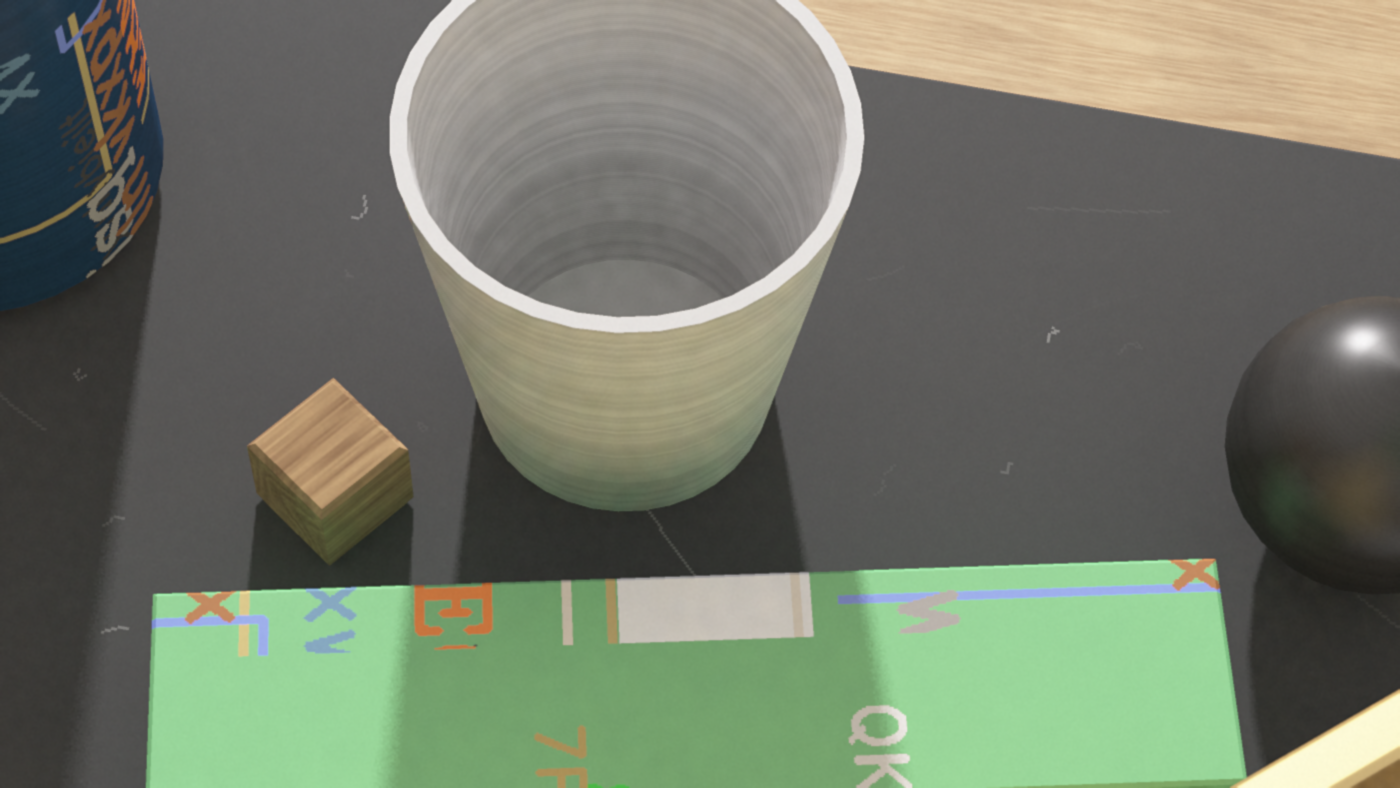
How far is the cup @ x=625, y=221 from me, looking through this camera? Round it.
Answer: Around 26 inches.
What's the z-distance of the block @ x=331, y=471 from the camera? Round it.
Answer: Around 24 inches.
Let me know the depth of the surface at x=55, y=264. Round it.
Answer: Around 25 inches.
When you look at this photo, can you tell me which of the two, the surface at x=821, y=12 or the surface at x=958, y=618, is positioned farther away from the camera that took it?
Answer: The surface at x=821, y=12.
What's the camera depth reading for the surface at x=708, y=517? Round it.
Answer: Around 25 inches.
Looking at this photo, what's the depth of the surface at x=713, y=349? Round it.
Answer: Around 22 inches.
